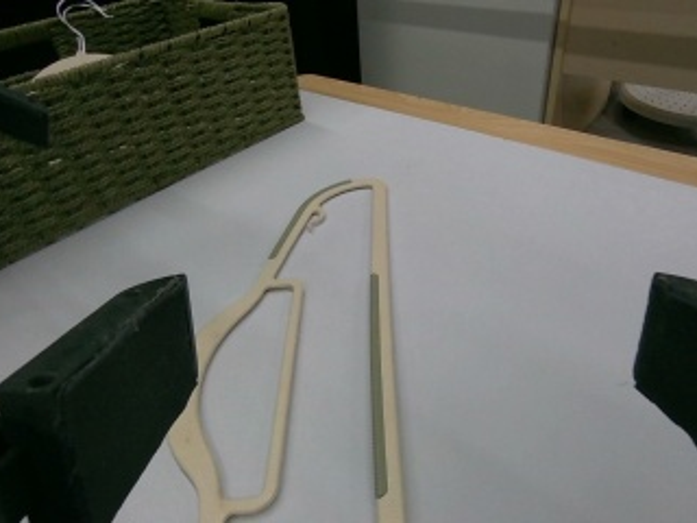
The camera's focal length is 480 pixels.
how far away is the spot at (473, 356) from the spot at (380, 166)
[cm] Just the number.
23.2
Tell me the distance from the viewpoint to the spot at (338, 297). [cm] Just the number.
31.1
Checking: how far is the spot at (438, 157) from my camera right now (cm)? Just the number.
44.2
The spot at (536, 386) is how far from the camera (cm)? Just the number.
24.0
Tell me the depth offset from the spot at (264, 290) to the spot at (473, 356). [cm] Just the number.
-6.2
